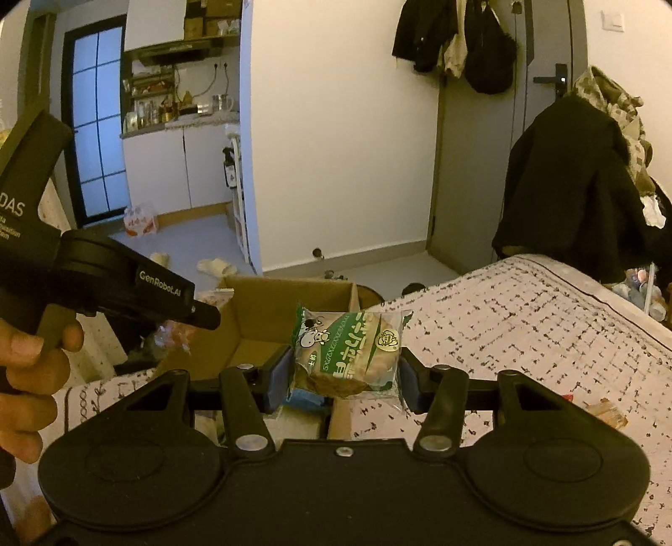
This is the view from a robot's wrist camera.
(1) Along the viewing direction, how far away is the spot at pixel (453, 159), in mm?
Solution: Maybe 1415 millimetres.
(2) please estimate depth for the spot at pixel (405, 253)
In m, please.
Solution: The camera is 1.679 metres from the spot at pixel (405, 253).
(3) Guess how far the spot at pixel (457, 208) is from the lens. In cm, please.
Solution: The camera is 147.5 centimetres from the spot at pixel (457, 208).
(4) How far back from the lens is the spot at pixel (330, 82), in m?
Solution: About 1.122 metres from the camera.
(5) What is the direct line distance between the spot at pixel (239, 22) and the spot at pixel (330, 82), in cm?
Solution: Roughly 161.6 centimetres in a straight line.
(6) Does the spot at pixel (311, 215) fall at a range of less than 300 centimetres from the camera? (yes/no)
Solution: yes
